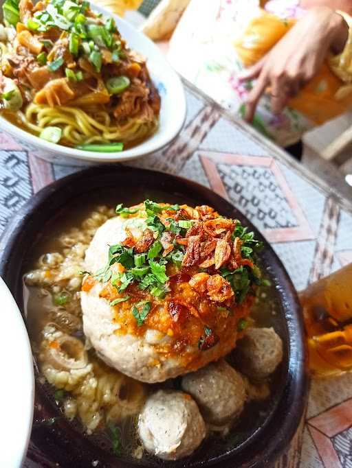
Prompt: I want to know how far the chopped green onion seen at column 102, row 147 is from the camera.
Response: about 507 mm

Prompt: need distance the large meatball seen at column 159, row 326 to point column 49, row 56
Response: about 222 mm

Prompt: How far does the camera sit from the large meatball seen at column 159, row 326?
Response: about 404 mm

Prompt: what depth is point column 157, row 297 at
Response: about 408 mm

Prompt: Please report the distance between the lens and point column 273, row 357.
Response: about 447 mm

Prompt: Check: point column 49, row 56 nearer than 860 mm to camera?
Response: yes

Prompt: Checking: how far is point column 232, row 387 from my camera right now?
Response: about 424 mm

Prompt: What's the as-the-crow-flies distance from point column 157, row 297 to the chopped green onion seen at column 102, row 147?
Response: about 149 mm

